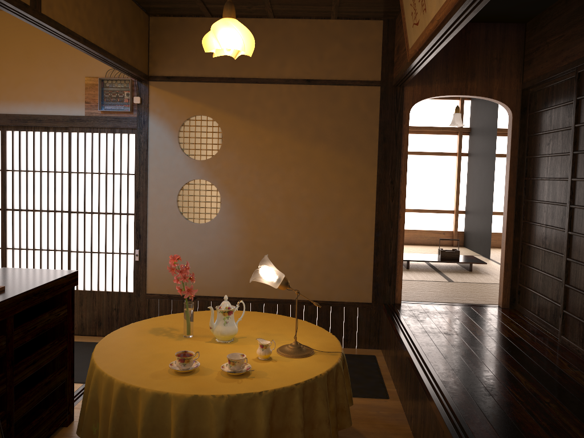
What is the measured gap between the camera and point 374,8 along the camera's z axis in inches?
169

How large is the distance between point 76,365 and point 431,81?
12.8 ft

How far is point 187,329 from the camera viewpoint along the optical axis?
2.81m

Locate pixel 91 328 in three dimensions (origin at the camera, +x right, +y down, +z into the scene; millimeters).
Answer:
(-1939, 1198, 4890)

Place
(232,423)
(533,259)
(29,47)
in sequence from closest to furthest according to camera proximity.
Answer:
(232,423), (533,259), (29,47)

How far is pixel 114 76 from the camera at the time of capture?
470 cm

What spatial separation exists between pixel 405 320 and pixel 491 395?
142cm

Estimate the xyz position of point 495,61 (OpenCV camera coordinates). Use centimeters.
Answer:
(183, -129, 455)

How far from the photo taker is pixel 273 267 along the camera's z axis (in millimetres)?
6997

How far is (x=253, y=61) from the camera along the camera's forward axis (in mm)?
4650

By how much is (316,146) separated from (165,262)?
5.89ft

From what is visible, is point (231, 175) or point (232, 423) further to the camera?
point (231, 175)

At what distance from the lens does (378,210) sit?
4669mm

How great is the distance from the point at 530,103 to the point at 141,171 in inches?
141

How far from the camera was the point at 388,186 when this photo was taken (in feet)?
15.3

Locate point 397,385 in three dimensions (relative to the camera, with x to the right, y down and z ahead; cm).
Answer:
(79, 137, 382)

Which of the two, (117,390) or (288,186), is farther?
(288,186)

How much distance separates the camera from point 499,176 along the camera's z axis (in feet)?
42.6

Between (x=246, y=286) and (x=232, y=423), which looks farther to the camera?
(x=246, y=286)

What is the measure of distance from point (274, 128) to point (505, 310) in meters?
2.69

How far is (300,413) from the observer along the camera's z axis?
7.27 feet

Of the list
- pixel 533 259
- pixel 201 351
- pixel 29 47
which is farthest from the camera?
pixel 29 47

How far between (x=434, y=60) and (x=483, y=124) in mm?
3823
